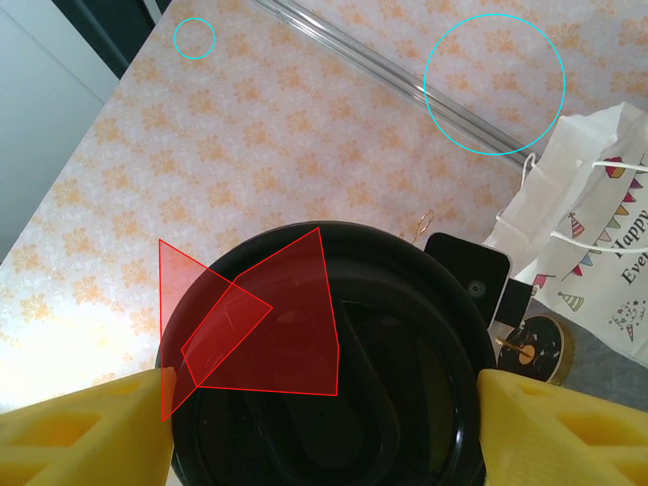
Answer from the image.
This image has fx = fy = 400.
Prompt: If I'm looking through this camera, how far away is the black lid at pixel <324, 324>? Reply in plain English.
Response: 3.5 inches from the camera.

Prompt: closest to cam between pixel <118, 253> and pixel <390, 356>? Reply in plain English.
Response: Closer: pixel <390, 356>

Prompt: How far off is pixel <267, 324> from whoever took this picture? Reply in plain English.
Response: I'd estimate 3.5 inches.

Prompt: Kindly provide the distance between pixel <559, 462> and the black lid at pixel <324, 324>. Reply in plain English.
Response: 1.9 inches

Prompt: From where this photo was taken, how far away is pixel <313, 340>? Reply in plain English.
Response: About 3.6 inches.

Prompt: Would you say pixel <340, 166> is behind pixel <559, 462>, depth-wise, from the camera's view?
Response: yes

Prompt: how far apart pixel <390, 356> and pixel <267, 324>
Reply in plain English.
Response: It comes to 1.2 inches.

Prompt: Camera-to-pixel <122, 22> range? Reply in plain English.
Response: Its depth is about 84.1 inches.

